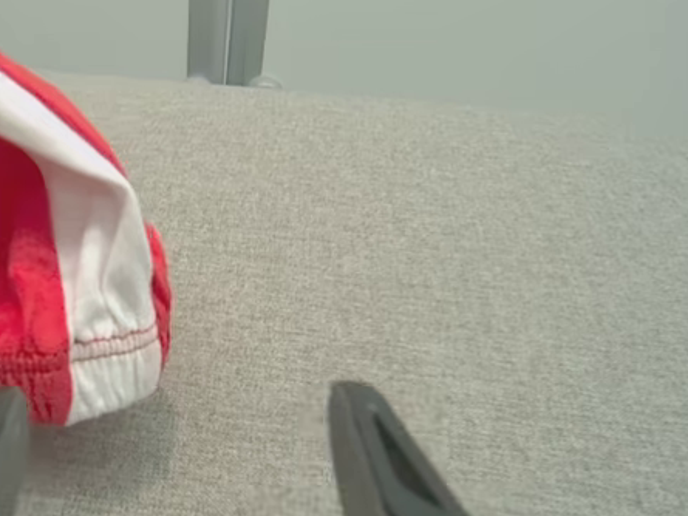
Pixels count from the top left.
the point at <591, 339> depth value = 25 centimeters
the point at <395, 5>/the point at <241, 430> farther from lens = The point at <395, 5>
distance from camera to the point at <113, 436> = 18 centimeters
